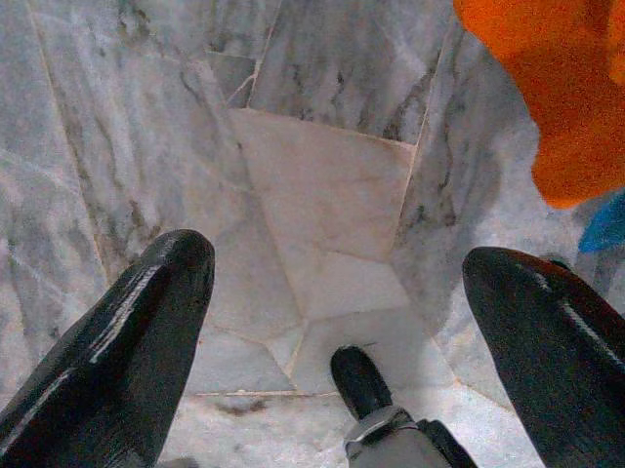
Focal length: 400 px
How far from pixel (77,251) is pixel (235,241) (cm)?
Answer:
29.3 cm.
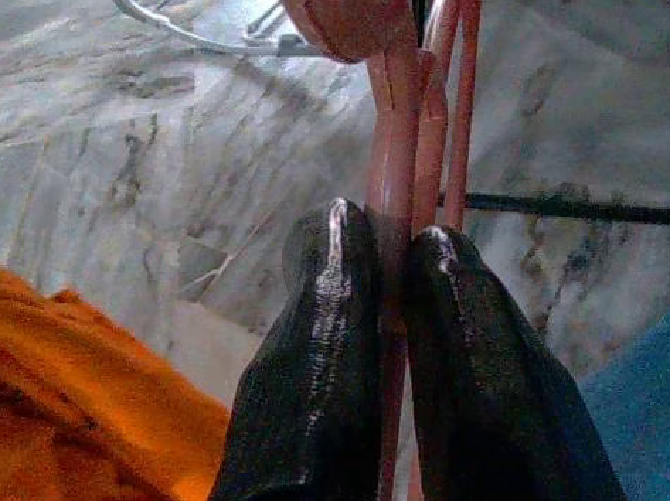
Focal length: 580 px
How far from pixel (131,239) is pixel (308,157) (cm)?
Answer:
33.2 cm.
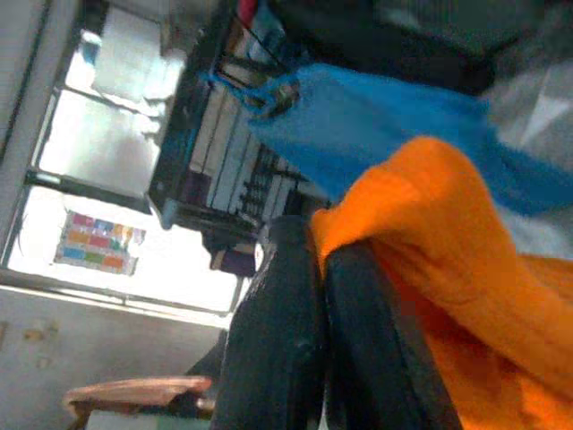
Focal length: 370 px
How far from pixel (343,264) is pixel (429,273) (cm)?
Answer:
2.3 cm.
